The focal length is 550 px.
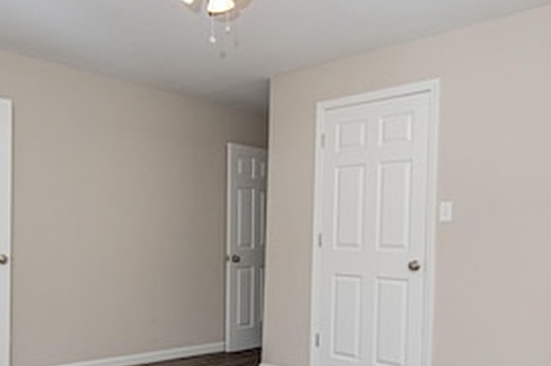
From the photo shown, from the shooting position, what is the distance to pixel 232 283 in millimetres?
5747

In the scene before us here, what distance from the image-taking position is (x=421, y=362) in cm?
379

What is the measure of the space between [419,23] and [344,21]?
0.48m

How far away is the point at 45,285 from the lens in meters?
4.27

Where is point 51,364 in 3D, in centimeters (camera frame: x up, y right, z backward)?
(-150, -184, -423)

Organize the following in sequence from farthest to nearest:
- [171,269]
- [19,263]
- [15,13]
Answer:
[171,269]
[19,263]
[15,13]

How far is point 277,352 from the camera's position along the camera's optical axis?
15.1 feet

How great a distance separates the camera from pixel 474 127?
12.3 feet

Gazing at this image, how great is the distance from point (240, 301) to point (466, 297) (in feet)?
8.96

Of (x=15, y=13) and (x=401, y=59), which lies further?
(x=401, y=59)

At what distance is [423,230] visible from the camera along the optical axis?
12.8 feet

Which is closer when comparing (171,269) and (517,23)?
(517,23)

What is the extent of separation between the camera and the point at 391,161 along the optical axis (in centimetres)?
412

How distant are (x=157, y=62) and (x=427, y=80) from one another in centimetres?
203

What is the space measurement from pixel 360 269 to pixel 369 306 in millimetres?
276

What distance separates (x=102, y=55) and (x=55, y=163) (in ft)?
3.11

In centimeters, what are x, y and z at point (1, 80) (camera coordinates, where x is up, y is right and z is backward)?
(77, -212, -415)

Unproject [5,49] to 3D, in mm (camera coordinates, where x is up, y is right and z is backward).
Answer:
(1000, -2077, -4161)

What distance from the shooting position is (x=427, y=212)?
3892 millimetres

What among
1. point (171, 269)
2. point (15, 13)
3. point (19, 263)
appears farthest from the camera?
point (171, 269)

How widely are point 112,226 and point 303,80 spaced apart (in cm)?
206

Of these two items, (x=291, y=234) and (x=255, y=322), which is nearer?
(x=291, y=234)

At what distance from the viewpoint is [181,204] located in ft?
17.6
